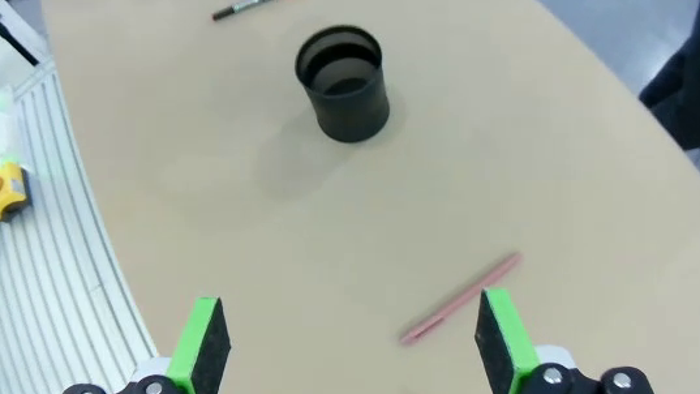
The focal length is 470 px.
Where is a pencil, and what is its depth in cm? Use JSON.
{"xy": [426, 325], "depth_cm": 42.1}
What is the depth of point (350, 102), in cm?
43.1
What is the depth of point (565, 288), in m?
0.416
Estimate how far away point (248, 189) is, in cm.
50.8
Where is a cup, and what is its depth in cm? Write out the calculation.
Pixel: (339, 60)
Endpoints: (324, 31), (372, 135)
Size in the image = sqrt((372 - 324)**2 + (135 - 31)**2) = 115 px
Actual size ~ 11.9 cm
Distance = focal length * actual size / size in the image = 470 * 11.9 / 115 = 48.6 cm
